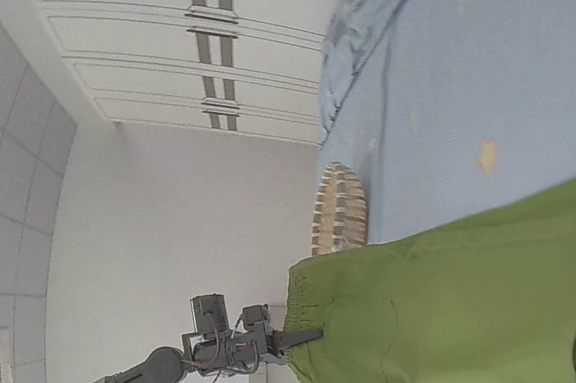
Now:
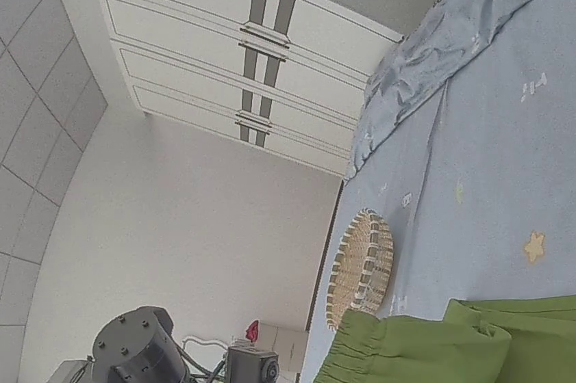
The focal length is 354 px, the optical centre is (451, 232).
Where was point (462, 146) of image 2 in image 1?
[412, 75]
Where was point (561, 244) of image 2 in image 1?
[511, 144]
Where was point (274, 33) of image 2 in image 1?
[220, 11]
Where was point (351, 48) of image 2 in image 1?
[300, 10]
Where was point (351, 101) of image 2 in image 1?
[311, 65]
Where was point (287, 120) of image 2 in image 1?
[252, 97]
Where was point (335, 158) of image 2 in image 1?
[307, 126]
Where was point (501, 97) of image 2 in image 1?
[441, 15]
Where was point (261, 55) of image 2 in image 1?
[212, 36]
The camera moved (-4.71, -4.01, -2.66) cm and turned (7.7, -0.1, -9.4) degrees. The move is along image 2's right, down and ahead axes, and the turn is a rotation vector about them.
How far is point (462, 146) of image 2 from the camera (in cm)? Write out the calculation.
In image 1: (412, 75)
Lens distortion: too large to triangulate
Depth by eye ≈ 61.6 cm
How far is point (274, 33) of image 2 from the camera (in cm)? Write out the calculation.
In image 1: (220, 11)
Lens distortion: too large to triangulate
Depth by eye ≈ 136.5 cm
